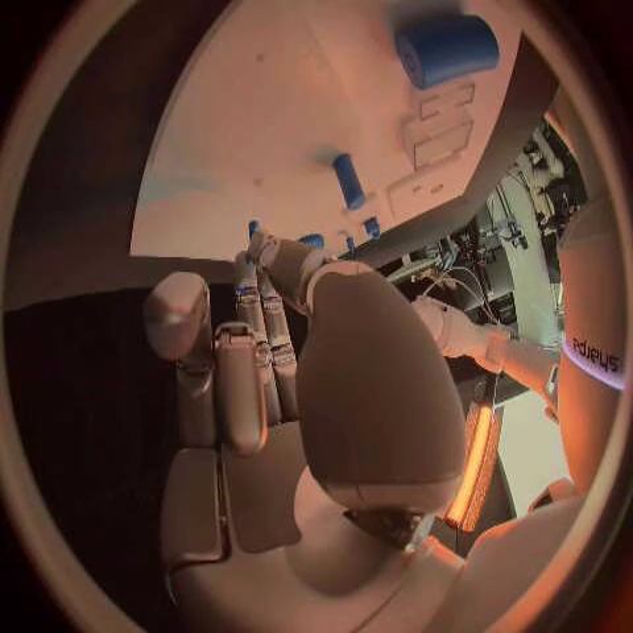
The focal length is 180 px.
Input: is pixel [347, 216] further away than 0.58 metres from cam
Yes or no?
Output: No.
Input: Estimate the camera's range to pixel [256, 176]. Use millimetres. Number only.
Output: 125
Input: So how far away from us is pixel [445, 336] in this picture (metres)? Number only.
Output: 0.372
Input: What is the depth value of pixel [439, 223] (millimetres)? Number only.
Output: 402
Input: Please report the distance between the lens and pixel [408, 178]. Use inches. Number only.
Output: 7.2
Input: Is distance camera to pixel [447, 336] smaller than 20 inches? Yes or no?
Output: Yes.
